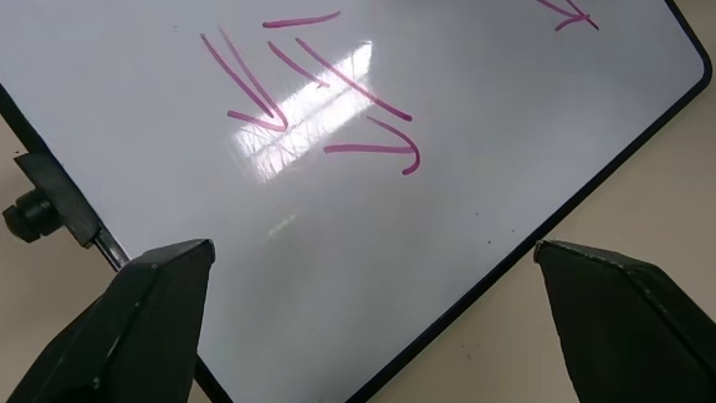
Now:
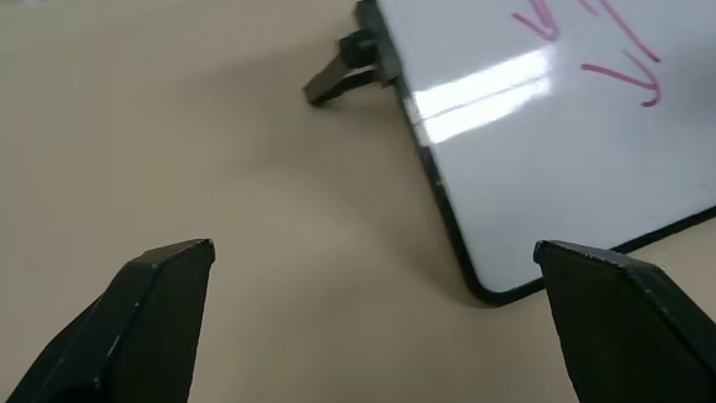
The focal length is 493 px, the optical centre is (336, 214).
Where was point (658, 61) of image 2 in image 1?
[410, 119]
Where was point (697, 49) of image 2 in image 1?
[448, 94]
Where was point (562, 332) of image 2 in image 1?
on the gripper
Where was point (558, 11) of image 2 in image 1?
[283, 94]
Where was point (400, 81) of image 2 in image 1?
[102, 235]
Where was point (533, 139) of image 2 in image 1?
[288, 252]
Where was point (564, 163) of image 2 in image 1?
[331, 267]
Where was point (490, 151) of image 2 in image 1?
[239, 282]
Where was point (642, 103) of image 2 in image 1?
[402, 172]
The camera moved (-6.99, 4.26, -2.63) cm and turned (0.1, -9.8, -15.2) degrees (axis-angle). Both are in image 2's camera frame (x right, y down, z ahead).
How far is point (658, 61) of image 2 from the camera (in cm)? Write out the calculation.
Same point in image 1: (410, 119)
Lens distortion: small
With the camera's turn undone = (410, 119) rotated by (-0.1, 9.8, 15.2) degrees = (522, 151)
Shift in x = 522 − 658 = -136 px
Pixels from centre = 522 − 336 = 186 px
Depth = (focal length × move right − pixels from centre × move ahead) ÷ shift = (493 × (-6.99) − 186 × (-2.63)) ÷ (-136) = (-3446.07 − (-489.18)) ÷ (-136) = -2956.89 ÷ (-136) = 21.7 cm
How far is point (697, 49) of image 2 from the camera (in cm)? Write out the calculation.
Same point in image 1: (448, 94)
Lens distortion: too large to triangulate
Depth by eye ≈ 21.2 cm
